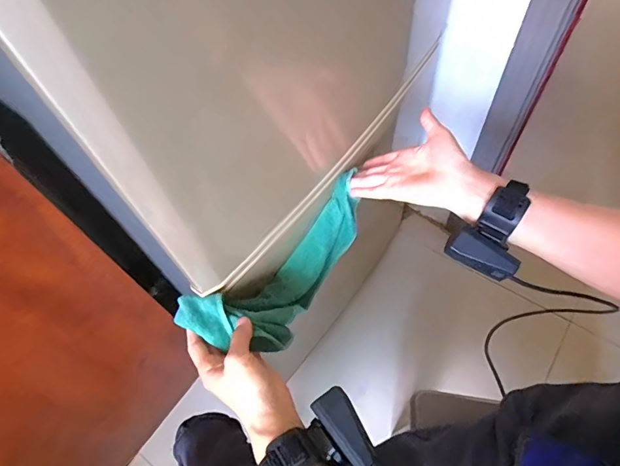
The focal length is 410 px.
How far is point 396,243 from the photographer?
3.535ft

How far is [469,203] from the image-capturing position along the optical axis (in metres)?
0.441

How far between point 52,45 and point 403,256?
0.963m

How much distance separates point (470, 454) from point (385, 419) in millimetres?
624

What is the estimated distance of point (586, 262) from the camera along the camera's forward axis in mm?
395

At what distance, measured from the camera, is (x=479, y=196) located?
17.14 inches

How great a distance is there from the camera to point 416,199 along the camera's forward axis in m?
0.475

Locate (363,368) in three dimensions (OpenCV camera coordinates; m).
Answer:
(0.129, 0.326, 1.002)

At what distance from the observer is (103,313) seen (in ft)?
2.042

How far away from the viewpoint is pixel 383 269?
1.075m

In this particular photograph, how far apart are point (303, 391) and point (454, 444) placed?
585 millimetres

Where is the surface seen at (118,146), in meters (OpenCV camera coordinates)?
(-0.120, -0.054, 0.260)

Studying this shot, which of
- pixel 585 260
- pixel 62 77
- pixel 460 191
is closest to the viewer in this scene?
pixel 62 77

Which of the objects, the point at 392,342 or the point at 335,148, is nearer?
the point at 335,148

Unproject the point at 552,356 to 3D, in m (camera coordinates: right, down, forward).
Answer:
(0.572, 0.291, 0.980)

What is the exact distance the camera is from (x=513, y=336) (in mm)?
1006

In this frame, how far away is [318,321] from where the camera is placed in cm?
102.3

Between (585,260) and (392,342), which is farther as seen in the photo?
(392,342)

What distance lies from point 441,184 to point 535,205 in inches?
3.74

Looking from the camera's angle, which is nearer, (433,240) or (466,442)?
(466,442)

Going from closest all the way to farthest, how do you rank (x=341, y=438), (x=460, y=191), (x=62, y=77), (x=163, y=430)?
(x=62, y=77) < (x=341, y=438) < (x=460, y=191) < (x=163, y=430)

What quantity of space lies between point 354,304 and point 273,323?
61.0cm

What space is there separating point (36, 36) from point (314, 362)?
0.889 meters
